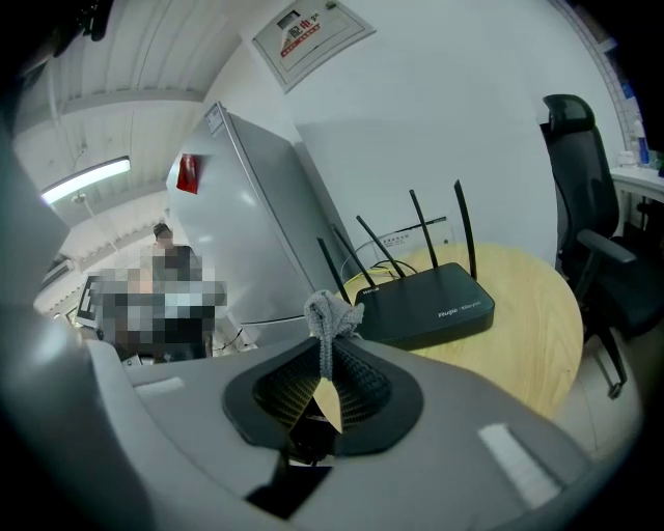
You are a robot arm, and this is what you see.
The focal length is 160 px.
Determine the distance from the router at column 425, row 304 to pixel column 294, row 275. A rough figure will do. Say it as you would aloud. three hundred fifty-eight millimetres
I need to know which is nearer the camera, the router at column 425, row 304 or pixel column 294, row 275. the router at column 425, row 304
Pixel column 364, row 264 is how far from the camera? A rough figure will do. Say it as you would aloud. six hundred eighty-two millimetres
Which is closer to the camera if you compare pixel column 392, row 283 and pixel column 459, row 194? pixel column 459, row 194
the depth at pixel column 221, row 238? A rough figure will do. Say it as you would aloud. four hundred eighty-six millimetres
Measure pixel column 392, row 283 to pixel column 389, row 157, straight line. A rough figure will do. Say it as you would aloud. four hundred eighteen millimetres
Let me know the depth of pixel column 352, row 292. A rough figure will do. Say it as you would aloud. four hundred sixty-four millimetres
